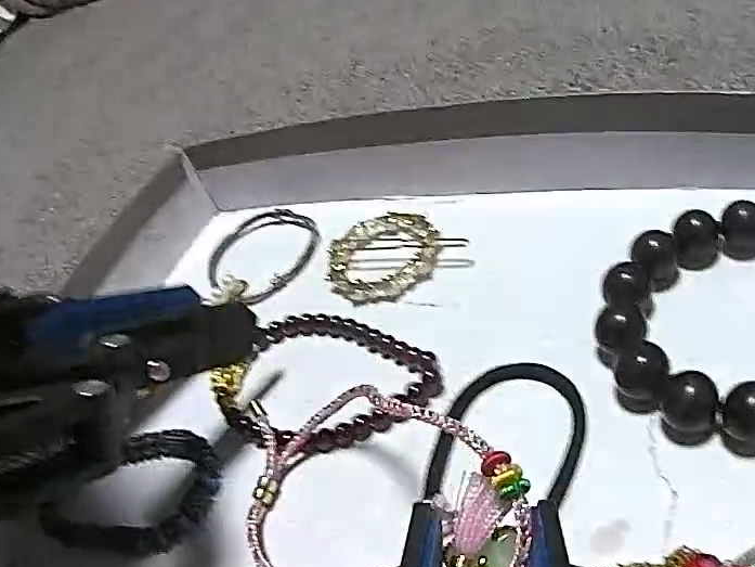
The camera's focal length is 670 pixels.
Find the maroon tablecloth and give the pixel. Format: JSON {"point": null}
Where in the image do you see the gold round hair clip, and how far from the camera (in cm)? Format: JSON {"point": [385, 258], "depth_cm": 22.6}
